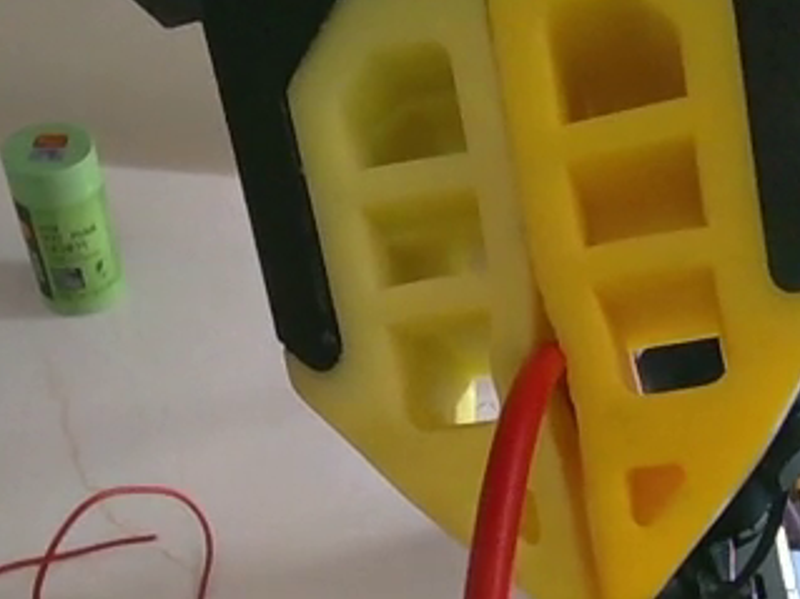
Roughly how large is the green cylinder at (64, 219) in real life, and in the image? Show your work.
Actual size ≈ 11.2 cm
Edges: (41, 126), (88, 311)
Size in pixels = √((88 - 41)² + (311 - 126)²) = 191 px
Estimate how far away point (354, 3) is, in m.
0.085
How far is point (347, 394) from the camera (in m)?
0.093
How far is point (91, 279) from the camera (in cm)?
58.5
